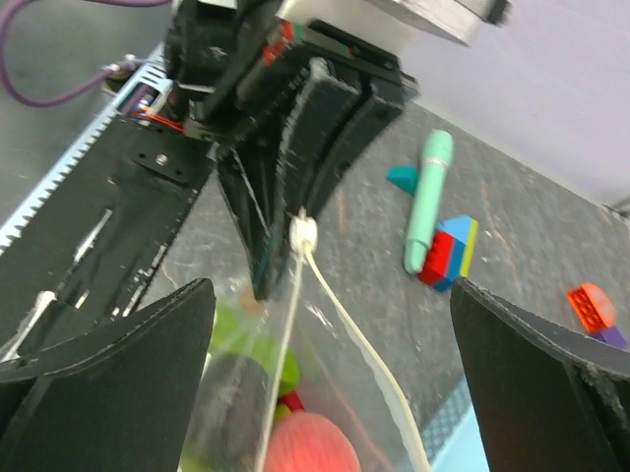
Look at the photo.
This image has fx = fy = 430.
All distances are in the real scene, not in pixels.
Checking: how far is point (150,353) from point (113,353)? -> 15 mm.
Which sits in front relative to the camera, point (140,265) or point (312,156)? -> Point (312,156).
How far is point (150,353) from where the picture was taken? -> 99 mm.
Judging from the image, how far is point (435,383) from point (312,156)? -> 364 mm.
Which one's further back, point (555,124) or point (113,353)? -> Point (555,124).
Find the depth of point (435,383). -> 464 mm.
